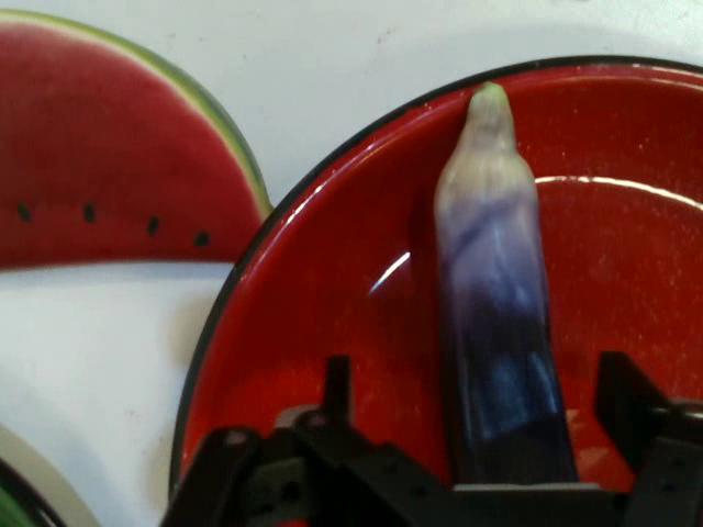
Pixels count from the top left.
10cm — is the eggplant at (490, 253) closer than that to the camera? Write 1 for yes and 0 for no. 0
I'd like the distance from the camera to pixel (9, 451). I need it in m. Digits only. 0.218
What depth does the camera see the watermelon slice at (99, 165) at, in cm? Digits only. 19.9
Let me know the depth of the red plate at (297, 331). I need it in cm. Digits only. 21.1
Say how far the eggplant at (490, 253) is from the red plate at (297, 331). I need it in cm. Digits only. 6.6
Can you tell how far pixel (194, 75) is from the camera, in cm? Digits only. 23.3
